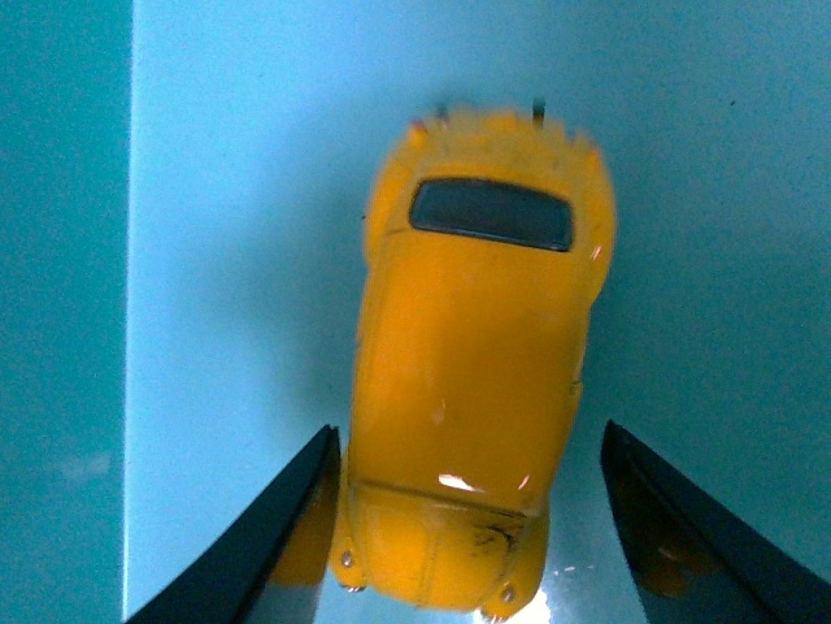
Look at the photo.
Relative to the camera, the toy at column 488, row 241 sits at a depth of 8.5 cm.
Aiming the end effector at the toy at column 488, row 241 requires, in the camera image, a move up.
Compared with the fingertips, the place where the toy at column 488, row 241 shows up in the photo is higher.
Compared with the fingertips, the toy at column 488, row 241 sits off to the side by 0.3 cm to the right.
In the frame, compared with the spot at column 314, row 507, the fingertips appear higher.
